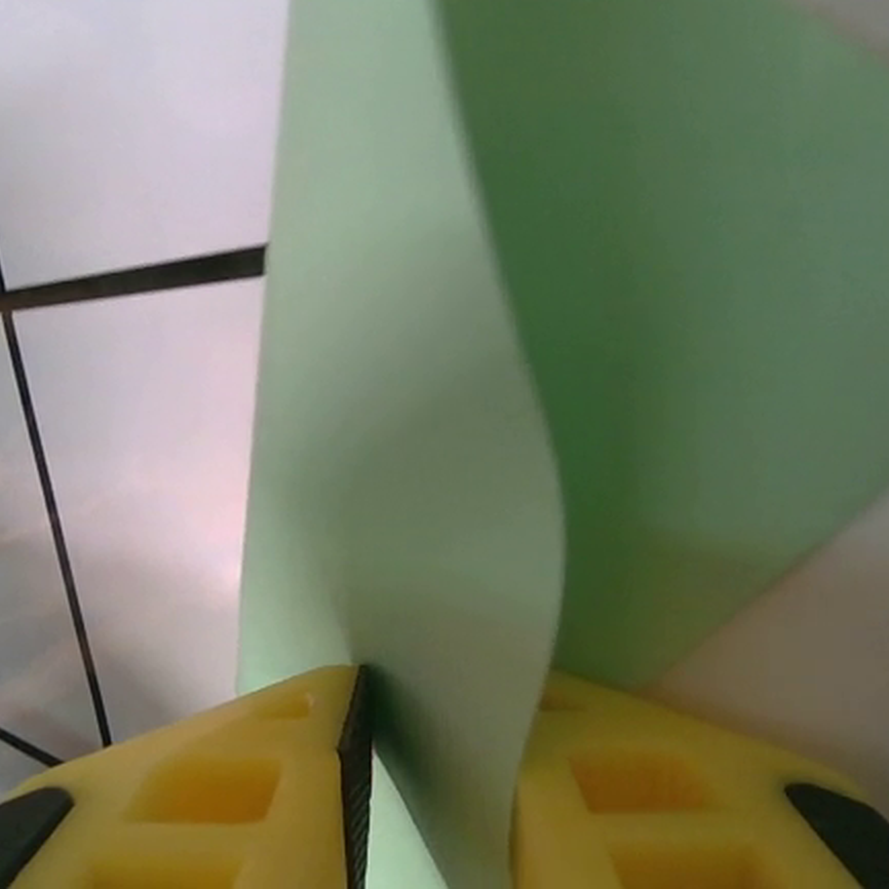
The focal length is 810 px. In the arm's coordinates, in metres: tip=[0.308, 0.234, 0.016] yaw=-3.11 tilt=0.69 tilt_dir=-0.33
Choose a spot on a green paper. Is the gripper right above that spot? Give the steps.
Green paper: pixel (403, 510)
Spot straight below the gripper: (423, 704)
Gap right in the image ~ 0.002 m
Gap up in the image ~ 0.025 m
Image right, in the arm's axes = (cos(yaw), sin(yaw)) = (cos(-3.11), sin(-3.11)) = (-1.000, -0.032)
Image up, in the arm's axes = (-sin(yaw), cos(yaw)) = (0.032, -1.000)
Move = gap right * image right + gap up * image up = 0.002 * (-1.000, -0.032) + 0.025 * (0.032, -1.000) = (-0.001, -0.025) m
Goal = tip + move = (0.308, 0.234) + (-0.001, -0.025) = (0.307, 0.209) m
Length of the move = sqrt((-0.001)**2 + (-0.025)**2) = 0.025 m
Lined up (within 0.02 m)? 0.025 >= 0.02, so no
